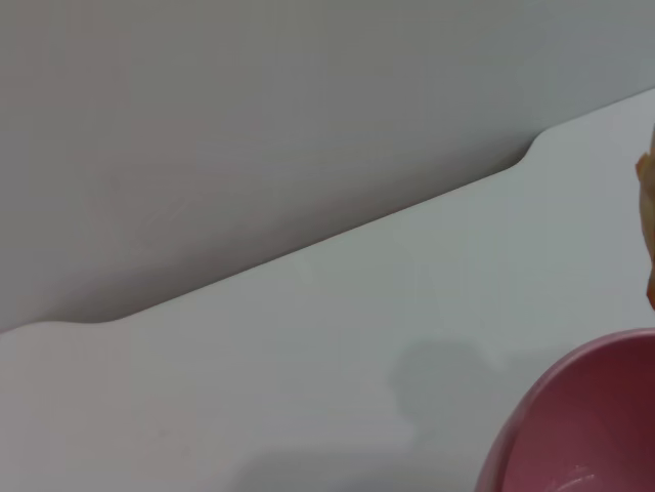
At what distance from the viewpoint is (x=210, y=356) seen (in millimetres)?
378

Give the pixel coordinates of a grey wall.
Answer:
(256,123)

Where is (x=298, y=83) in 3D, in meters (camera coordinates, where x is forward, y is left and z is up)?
(0.367, 0.013, 0.097)

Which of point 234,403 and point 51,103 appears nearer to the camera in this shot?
point 51,103

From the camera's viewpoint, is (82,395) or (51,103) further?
(82,395)

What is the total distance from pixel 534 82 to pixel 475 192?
9.2 centimetres

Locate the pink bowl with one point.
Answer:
(583, 425)

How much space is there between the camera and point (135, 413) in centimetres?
35.4

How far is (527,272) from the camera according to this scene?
16.13 inches

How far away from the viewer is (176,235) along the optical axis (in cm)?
40.4

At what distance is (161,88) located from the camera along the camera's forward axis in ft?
1.08

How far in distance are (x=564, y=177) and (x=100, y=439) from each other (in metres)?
0.36

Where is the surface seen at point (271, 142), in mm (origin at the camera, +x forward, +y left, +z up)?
(389, 31, 66)

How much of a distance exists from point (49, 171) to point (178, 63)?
89 mm

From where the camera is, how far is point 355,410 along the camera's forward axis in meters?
0.35

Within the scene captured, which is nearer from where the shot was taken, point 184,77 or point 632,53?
point 184,77

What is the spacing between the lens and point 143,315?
0.40 metres

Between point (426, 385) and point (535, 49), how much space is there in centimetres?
25.0

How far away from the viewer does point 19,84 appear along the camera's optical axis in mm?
293
